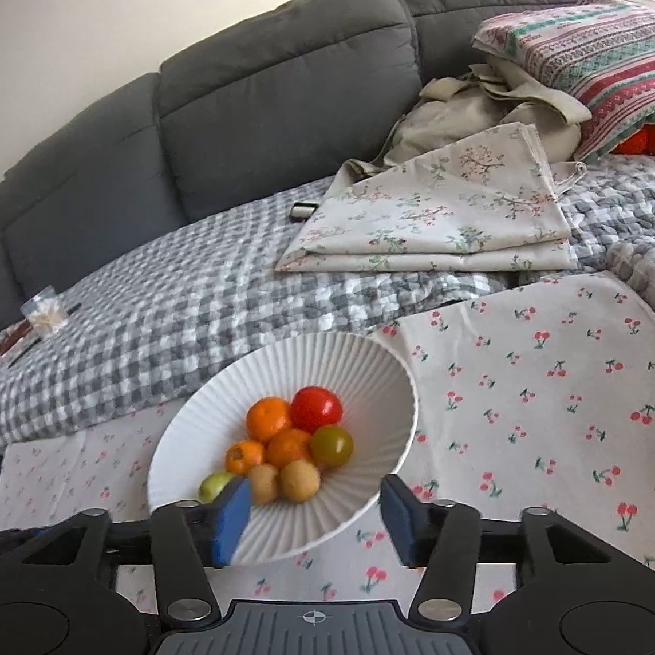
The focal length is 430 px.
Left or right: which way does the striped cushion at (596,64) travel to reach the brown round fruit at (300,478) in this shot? left
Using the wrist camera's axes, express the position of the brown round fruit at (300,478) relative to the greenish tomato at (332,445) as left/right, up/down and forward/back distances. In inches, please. 0.8 in left, 0.8 in down, 0.3 in back
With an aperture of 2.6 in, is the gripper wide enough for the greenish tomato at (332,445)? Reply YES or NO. YES
